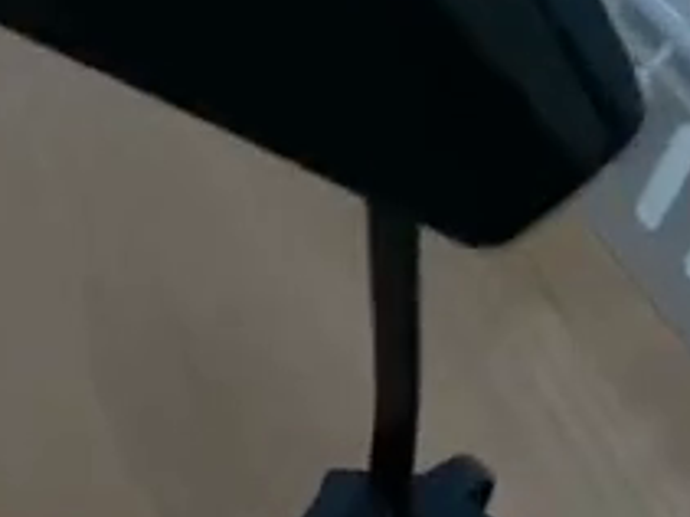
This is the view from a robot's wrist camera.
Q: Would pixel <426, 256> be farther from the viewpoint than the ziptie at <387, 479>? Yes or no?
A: Yes.
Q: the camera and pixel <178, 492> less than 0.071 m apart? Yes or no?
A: No.
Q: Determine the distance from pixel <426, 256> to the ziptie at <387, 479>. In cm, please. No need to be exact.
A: 11 cm.
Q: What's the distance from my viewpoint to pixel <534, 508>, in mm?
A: 180 mm.
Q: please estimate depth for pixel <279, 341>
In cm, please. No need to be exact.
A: 19 cm.
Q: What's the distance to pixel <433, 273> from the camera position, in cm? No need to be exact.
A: 21 cm.
